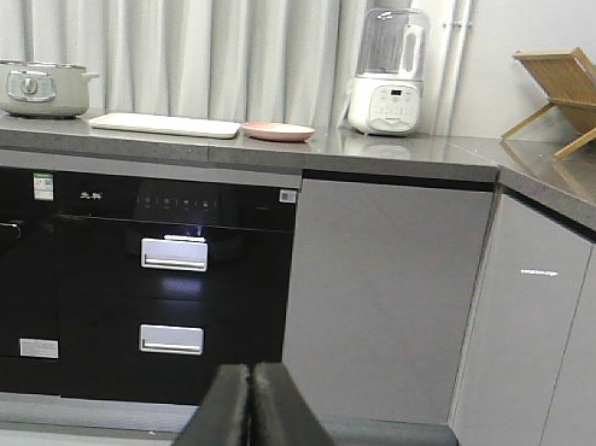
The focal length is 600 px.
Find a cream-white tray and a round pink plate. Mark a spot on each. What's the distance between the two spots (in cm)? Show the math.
Cream-white tray: at (163, 124), depth ≈ 163.8 cm
Round pink plate: at (278, 133), depth ≈ 151.8 cm
Offset across the image ≈ 31.2 cm
Depth offset = 163.8 - 151.8 = 12.0 cm
Distance = √(offset across the image² + depth offset²) = √(31.2² + 12.0²) = 33.4 cm
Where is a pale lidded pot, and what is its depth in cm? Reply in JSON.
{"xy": [40, 88], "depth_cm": 155.2}
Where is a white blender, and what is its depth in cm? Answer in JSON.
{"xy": [389, 71], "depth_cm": 182.7}
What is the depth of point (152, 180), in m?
1.439
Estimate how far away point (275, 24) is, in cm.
189.0
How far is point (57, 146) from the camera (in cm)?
140.4
